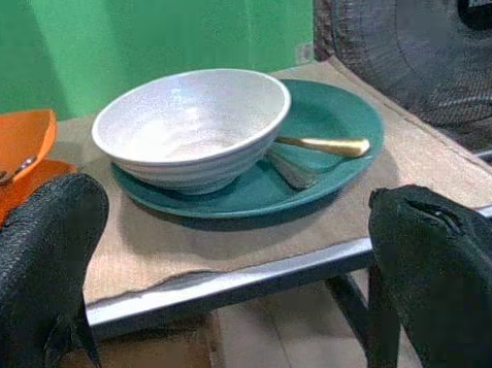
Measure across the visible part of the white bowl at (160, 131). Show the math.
Actual size ≈ 13.7 cm
Edges: (92, 131), (277, 131)
Size in the image = 277 − 92 = 185 px
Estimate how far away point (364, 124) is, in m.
0.33
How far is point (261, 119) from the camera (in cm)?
33.0
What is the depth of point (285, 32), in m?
0.51
